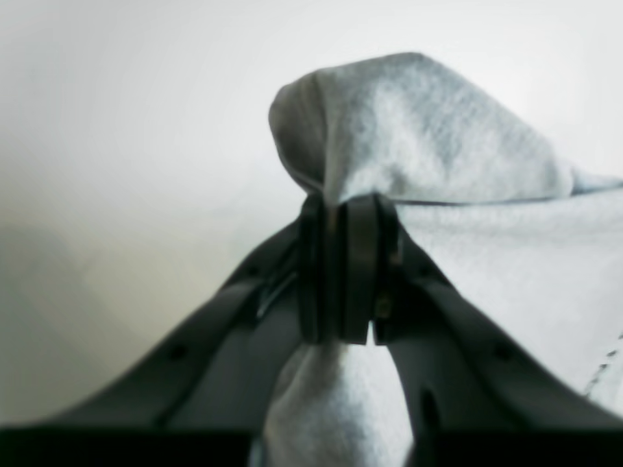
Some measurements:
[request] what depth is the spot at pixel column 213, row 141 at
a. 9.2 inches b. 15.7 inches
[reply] b.
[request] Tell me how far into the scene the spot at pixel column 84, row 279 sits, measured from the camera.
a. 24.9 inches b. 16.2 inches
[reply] b.
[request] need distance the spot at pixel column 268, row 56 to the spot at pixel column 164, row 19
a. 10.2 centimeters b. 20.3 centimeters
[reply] a.
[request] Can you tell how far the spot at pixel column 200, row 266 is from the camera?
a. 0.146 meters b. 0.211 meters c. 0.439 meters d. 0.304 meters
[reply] c.
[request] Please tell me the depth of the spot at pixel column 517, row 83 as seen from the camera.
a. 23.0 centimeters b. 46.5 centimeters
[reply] b.
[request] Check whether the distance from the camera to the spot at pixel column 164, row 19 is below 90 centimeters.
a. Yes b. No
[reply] a.
